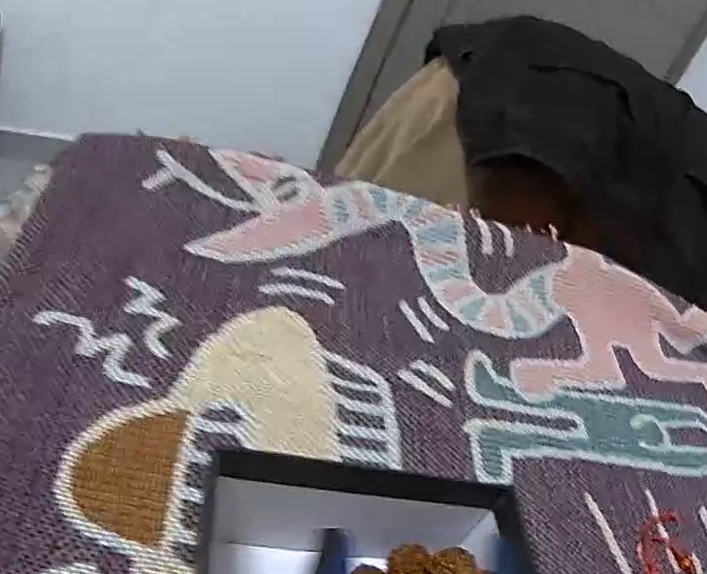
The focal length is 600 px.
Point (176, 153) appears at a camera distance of 37.5 cm.
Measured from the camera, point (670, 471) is 32.2 cm away.
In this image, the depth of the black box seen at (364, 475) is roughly 18.4 cm.
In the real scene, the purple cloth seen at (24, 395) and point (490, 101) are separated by 48.8 cm, point to point.
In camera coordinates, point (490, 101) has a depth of 55.9 cm.
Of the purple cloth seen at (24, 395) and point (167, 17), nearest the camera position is the purple cloth seen at (24, 395).
